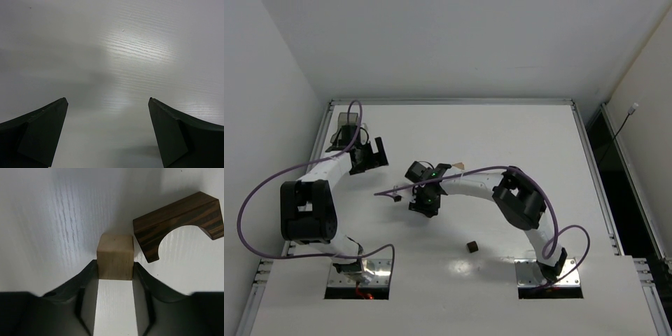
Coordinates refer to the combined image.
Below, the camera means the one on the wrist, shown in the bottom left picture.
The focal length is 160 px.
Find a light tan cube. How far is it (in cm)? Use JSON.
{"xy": [115, 251], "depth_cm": 12.4}
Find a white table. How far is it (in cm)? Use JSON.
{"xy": [41, 203], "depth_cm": 13.7}
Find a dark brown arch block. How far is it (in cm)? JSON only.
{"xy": [175, 218], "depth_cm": 11.1}
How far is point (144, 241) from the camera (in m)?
0.119
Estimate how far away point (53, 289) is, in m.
0.082
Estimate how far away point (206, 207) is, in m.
0.105
